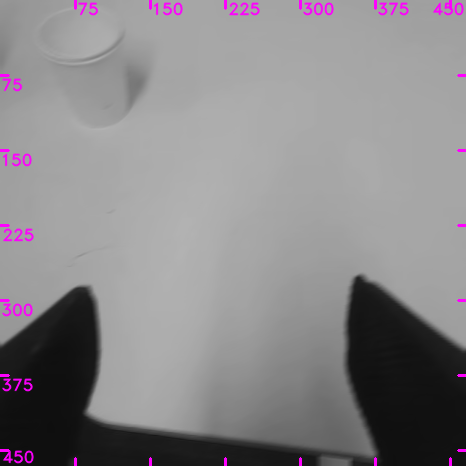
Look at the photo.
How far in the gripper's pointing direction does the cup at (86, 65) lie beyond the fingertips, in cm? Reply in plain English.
About 32.0 cm.
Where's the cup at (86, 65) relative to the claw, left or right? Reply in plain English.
Left, judging by the image.
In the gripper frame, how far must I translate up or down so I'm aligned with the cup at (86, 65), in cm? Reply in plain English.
Go 2.2 cm up.
